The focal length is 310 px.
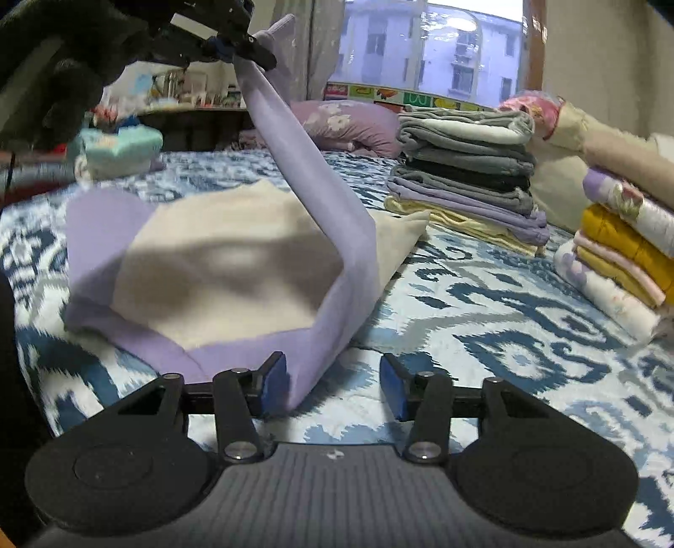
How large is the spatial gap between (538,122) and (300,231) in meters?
0.697

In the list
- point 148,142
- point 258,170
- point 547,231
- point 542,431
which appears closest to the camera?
point 542,431

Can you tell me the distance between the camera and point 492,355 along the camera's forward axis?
0.662ft

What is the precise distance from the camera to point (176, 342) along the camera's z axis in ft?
0.568

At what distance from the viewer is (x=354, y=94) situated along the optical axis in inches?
65.18

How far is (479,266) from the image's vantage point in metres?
0.354

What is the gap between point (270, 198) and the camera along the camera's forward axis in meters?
0.443

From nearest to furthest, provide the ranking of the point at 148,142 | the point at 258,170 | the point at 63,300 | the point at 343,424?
the point at 343,424
the point at 63,300
the point at 148,142
the point at 258,170

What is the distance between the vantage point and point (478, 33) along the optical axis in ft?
4.079

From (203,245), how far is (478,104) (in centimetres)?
177.0

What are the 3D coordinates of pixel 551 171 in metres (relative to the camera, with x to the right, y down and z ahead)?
(0.591, -0.309, 0.663)

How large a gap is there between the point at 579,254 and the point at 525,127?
0.684 feet

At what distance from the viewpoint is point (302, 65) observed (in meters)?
1.642

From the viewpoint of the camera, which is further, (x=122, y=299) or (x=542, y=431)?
(x=122, y=299)

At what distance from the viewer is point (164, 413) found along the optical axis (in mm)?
63

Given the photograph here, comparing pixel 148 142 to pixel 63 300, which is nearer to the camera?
pixel 63 300

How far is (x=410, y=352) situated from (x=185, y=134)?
2.378m

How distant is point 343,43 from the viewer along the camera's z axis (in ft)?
5.033

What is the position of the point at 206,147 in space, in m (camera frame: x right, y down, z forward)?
(-0.957, -1.037, 2.062)

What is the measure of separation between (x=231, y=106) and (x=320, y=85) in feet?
1.850

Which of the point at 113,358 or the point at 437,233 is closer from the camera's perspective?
the point at 113,358

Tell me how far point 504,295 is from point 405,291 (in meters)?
0.115

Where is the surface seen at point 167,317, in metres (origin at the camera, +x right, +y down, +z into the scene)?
(-0.113, 0.022, 0.191)
